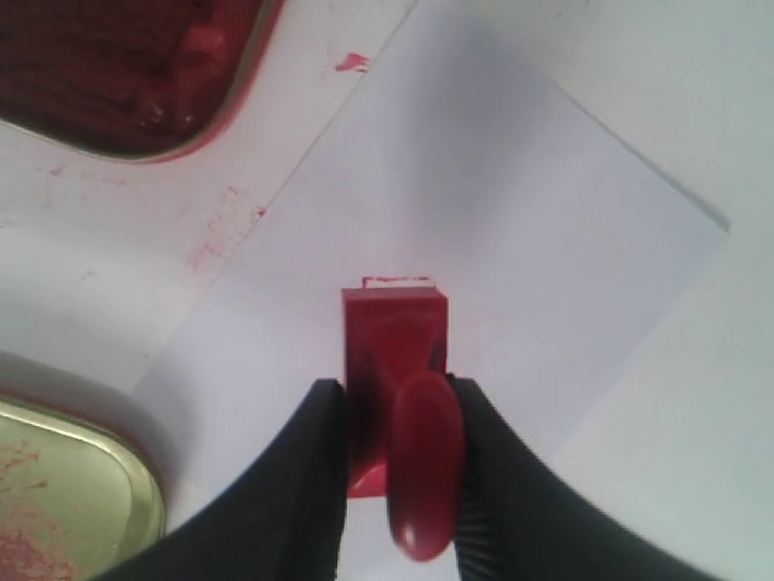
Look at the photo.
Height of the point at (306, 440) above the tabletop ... 7 centimetres
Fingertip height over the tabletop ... 4 centimetres
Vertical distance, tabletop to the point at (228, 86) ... 2 centimetres
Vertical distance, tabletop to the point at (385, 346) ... 4 centimetres
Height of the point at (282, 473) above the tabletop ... 8 centimetres
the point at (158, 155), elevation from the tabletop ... 2 centimetres
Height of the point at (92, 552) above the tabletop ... 0 centimetres
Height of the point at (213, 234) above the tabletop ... 0 centimetres
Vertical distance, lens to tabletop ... 16 centimetres
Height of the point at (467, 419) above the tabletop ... 6 centimetres
